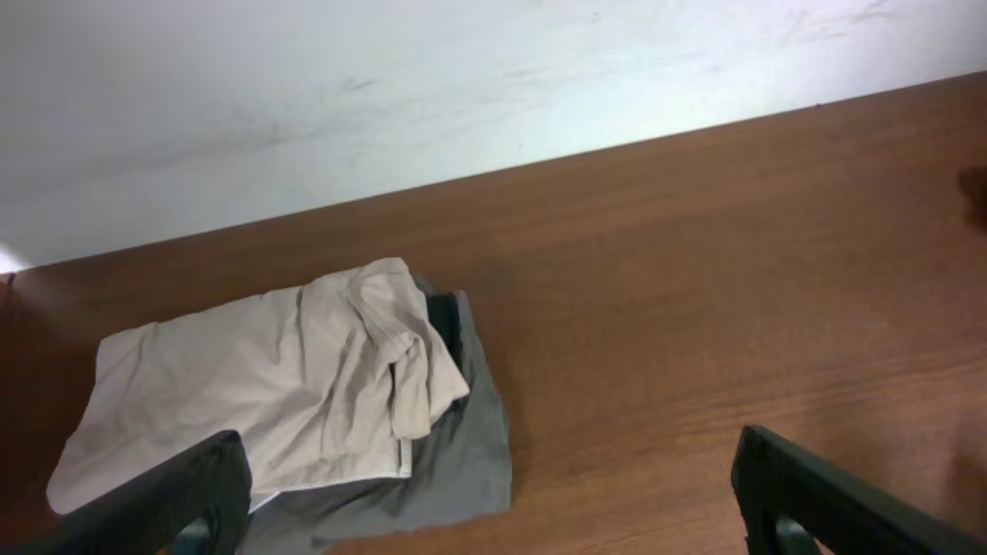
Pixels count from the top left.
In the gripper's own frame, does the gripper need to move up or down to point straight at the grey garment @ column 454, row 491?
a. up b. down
b. down
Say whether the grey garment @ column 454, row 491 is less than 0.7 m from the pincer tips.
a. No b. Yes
b. Yes
